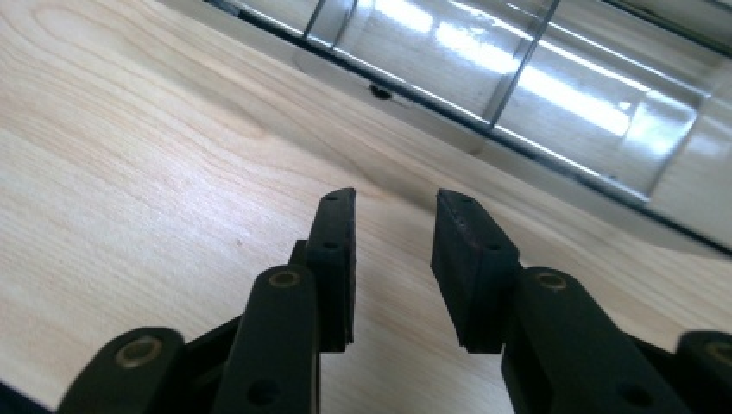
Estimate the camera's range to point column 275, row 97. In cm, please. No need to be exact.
Estimated at 13 centimetres.
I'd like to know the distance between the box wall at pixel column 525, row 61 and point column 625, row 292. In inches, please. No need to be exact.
Looks like 3 inches.
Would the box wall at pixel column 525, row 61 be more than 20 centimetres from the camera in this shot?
Nope
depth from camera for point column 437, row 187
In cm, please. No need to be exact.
The depth is 13 centimetres.
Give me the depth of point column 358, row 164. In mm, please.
Close to 132 millimetres.
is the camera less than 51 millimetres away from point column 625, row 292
Nope
